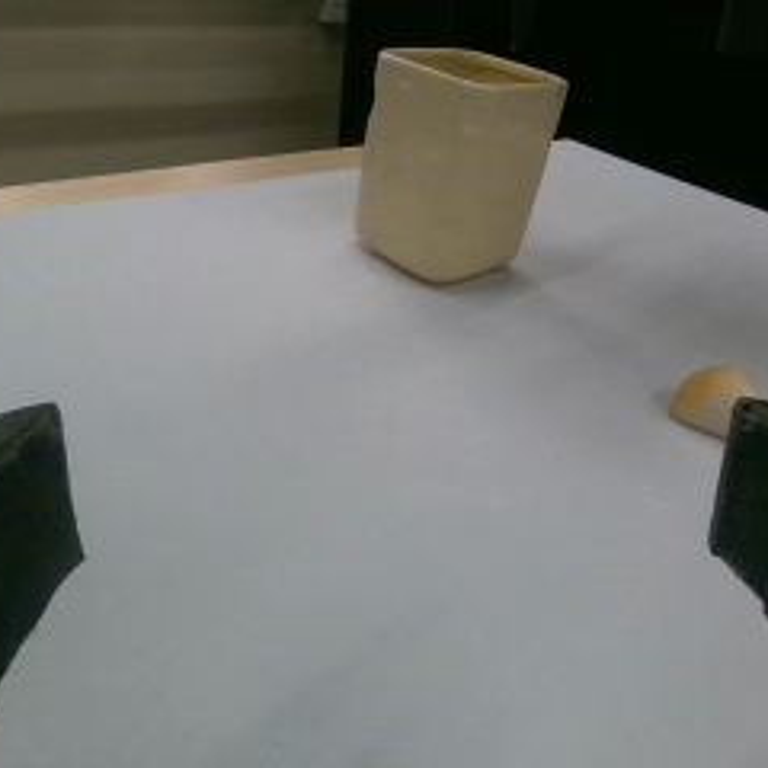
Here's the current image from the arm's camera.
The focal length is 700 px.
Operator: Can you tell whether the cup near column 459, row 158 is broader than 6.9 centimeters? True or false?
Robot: true
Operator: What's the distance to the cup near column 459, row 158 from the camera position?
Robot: About 0.34 meters from the camera.
